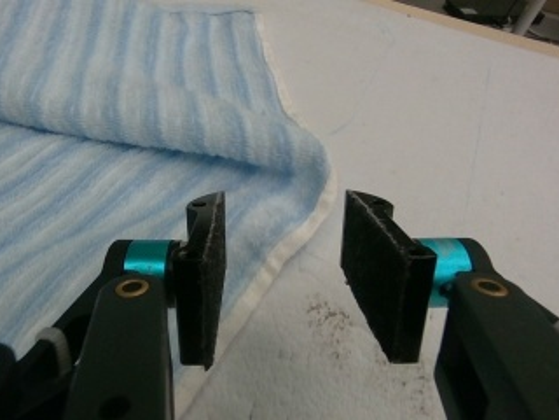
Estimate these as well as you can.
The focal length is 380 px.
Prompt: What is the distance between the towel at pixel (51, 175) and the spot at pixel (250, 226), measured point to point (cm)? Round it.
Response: 10 centimetres or so.

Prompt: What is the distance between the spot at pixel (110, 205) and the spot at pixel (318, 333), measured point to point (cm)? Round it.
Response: 11 centimetres or so.

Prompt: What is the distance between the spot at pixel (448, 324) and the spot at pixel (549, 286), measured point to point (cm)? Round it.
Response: 13 centimetres or so.

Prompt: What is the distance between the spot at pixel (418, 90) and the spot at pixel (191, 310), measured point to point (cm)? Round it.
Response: 24 centimetres or so.

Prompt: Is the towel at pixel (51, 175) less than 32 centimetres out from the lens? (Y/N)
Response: Y

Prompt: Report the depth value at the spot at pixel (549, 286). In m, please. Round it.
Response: About 0.17 metres.

